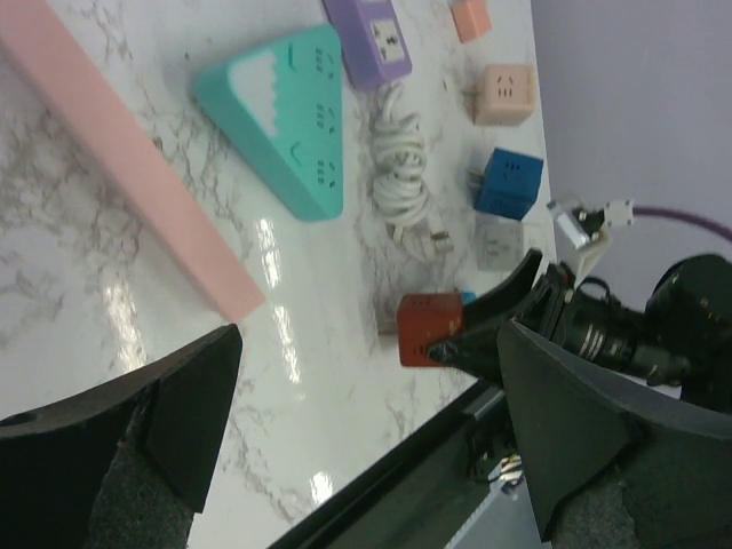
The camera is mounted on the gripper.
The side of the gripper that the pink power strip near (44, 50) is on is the left.
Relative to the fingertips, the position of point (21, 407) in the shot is lower.
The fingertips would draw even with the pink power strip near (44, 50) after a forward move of 127 millimetres.
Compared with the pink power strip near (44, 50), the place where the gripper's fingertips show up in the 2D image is lower.
